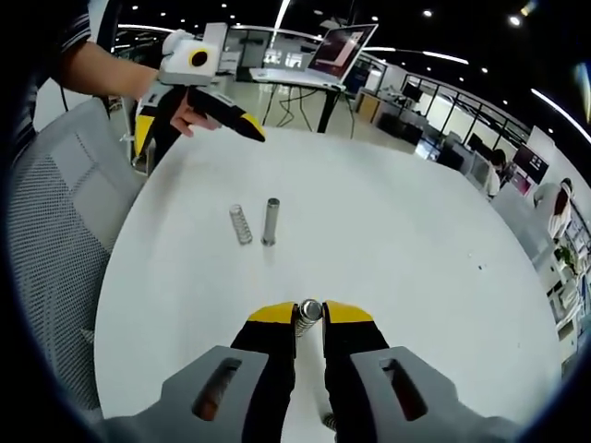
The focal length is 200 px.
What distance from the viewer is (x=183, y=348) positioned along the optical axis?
0.111 metres

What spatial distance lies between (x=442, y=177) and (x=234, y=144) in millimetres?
710

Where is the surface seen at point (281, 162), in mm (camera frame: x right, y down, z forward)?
(-42, -104, 354)

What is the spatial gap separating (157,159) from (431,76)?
635.4 cm

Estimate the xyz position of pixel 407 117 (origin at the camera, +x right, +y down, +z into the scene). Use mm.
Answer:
(2689, -2622, 4068)

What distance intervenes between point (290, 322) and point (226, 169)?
28.3cm

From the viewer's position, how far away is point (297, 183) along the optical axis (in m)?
0.316

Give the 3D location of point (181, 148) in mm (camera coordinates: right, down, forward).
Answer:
(-253, -146, 329)

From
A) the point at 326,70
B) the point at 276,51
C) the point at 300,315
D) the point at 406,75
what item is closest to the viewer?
the point at 300,315

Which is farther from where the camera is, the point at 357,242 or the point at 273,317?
the point at 357,242

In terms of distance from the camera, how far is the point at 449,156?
3414 millimetres

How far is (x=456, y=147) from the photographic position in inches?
127.99

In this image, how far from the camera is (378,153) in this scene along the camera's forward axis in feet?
1.760

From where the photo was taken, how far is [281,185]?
30.2cm

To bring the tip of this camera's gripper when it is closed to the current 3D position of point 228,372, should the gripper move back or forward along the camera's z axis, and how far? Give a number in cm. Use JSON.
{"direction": "back", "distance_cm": 7.8}

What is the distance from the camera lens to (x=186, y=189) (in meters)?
0.246

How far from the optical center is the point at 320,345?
0.144 meters

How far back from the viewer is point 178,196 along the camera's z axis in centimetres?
23.3

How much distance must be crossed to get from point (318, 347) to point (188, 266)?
0.145 metres

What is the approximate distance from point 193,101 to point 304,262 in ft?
0.855

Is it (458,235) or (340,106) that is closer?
(458,235)

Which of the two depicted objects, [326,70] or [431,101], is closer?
[326,70]

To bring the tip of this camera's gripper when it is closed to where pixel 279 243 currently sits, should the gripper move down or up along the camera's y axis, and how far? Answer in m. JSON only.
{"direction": "up", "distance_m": 0.034}

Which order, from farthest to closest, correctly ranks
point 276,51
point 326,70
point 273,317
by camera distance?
1. point 276,51
2. point 326,70
3. point 273,317

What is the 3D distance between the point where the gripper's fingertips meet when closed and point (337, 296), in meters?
0.068

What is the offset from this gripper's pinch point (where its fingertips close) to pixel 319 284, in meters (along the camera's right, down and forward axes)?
(0.012, 0.005, 0.065)

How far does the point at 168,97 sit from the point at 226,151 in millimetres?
185
